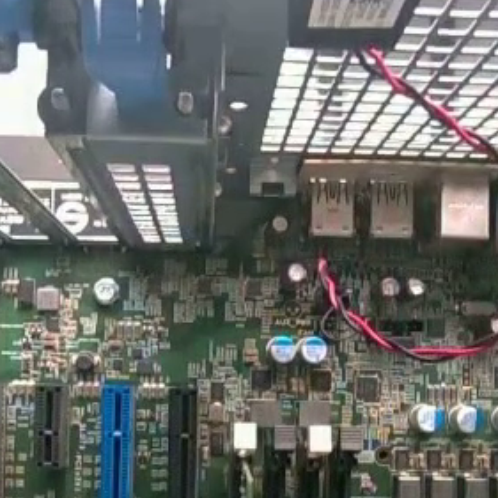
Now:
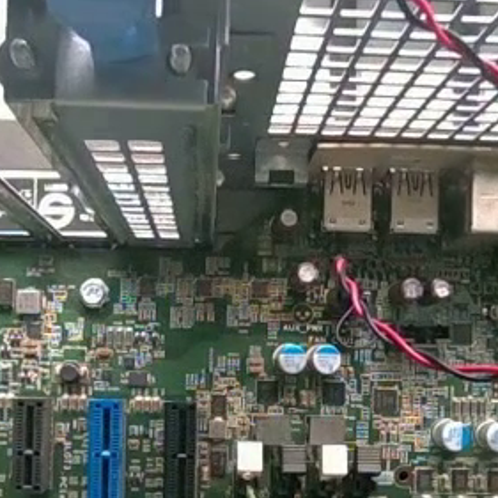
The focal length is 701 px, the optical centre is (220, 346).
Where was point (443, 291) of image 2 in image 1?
[418, 289]
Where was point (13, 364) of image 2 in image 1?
[33, 354]
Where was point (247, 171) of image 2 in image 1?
[242, 183]
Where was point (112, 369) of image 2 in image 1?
[122, 359]
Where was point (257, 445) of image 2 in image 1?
[252, 426]
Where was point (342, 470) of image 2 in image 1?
[327, 448]
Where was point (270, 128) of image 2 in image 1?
[262, 147]
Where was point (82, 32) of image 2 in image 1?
[108, 83]
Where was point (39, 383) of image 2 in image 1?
[57, 372]
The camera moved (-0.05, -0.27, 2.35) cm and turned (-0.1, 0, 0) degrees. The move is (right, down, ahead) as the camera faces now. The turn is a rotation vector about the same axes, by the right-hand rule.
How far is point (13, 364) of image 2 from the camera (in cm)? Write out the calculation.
In image 1: (33, 354)
Lens distortion: small
Corrected for the turn = (33, 354) rotated by (0.1, 0, 0) degrees = (33, 353)
Disparity in x = 33 - 13 = 20 px
Pixels from centre = 33 - 220 = -187 px
Depth = (focal length × move right - pixels from centre × move ahead) / disparity = (701 × (-0.05) - (-187) × 2.35) / 20 = (-35.05 - (-439.45)) / 20 = 404.4 / 20 = 20.2 cm
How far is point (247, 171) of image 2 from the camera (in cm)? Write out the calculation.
In image 1: (242, 183)
Lens distortion: small
Corrected for the turn = (242, 183) rotated by (0.1, 0, 0) degrees = (242, 182)
Disparity in y = 182 - 171 = 11 px
Pixels from centre = 182 - 346 = -164 px
Depth = (focal length × move down - pixels from centre × move ahead) / disparity = (701 × (-0.27) - (-164) × 2.35) / 11 = (-189.27 - (-385.4)) / 11 = 196.13 / 11 = 17.8 cm
